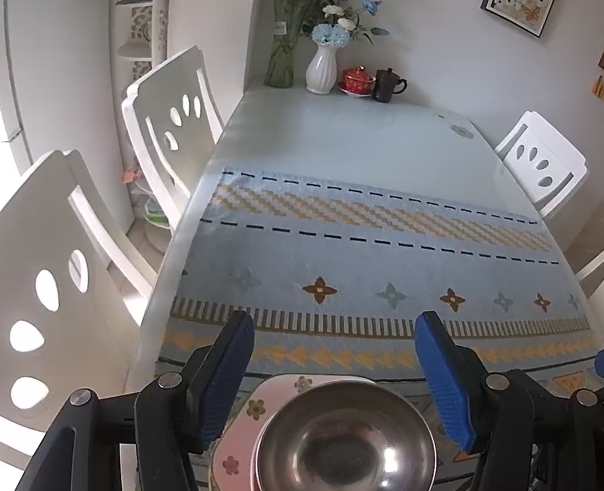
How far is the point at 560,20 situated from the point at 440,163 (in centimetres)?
85.0

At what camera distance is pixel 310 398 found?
20.2cm

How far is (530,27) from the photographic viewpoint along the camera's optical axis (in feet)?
2.355

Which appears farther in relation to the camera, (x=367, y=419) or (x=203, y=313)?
(x=203, y=313)

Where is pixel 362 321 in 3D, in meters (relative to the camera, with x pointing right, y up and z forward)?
(0.074, -0.097, 0.398)

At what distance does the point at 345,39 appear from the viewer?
77.2 cm

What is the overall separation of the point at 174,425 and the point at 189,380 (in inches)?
0.66

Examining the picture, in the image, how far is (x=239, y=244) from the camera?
0.460 metres

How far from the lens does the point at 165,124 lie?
21.96 inches

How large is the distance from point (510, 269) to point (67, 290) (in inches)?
27.11

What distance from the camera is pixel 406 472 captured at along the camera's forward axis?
178mm

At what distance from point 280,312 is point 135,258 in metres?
0.246

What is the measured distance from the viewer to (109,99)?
95.6 centimetres

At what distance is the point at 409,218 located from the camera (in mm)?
556

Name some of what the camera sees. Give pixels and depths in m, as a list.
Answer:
- steel bowl (346, 462): 0.195 m
- pink flowered plate (240, 430): 0.249 m

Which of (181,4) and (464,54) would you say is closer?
(181,4)

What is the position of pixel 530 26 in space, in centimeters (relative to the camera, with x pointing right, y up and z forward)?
(76.4, 75.1, 71.6)
